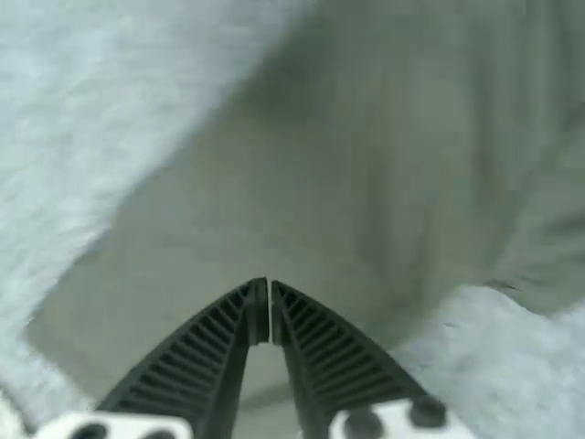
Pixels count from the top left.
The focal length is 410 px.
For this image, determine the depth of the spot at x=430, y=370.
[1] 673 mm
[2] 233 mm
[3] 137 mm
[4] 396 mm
2
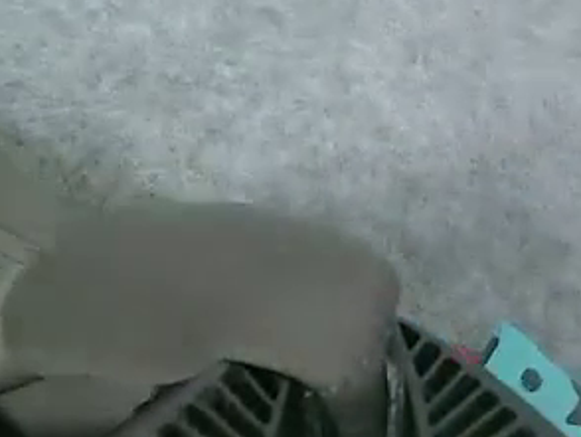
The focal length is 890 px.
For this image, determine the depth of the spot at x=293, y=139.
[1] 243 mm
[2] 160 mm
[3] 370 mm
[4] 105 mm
3
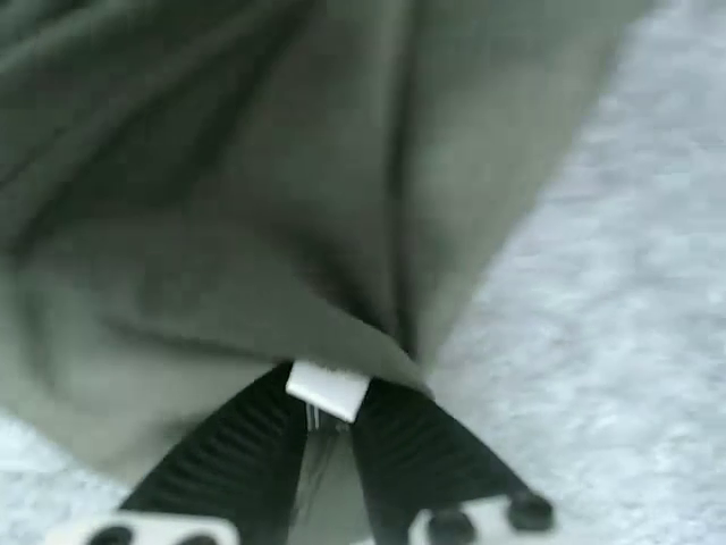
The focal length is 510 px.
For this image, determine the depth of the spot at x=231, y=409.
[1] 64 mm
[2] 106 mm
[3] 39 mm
2
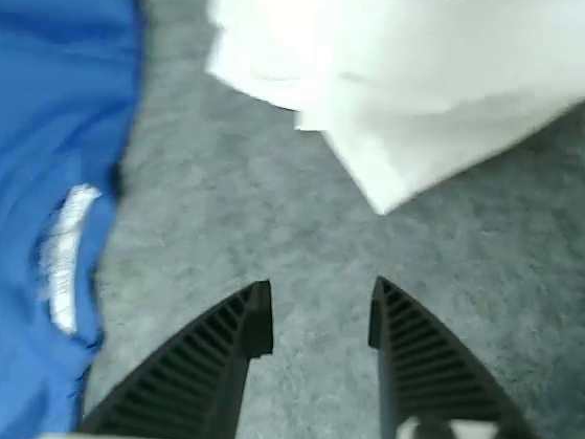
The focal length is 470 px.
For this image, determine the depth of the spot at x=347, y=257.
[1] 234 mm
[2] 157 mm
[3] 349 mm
1
